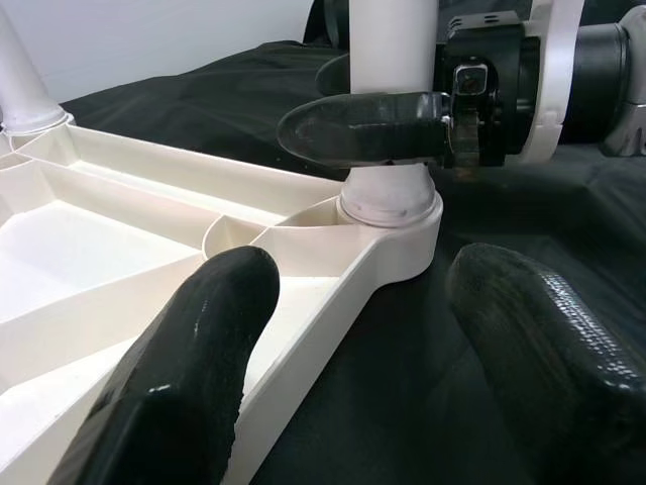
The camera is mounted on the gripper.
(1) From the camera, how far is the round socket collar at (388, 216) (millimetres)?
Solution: Around 200 millimetres.
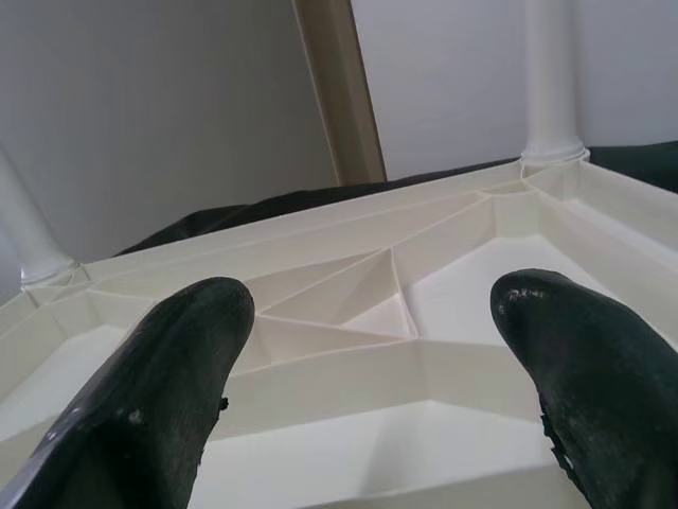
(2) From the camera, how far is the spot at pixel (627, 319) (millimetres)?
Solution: Around 69 millimetres.
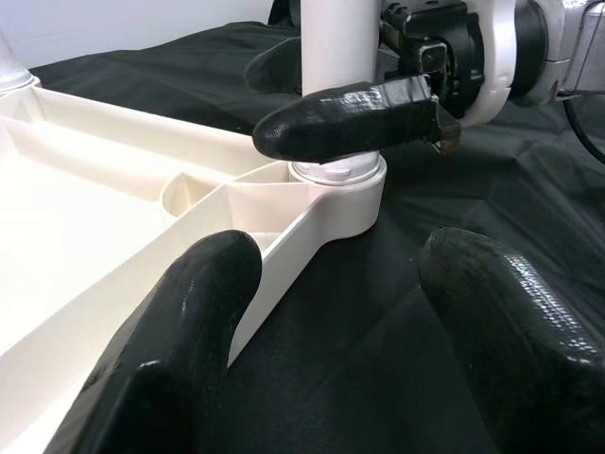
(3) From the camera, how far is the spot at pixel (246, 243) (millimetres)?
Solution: Around 95 millimetres.
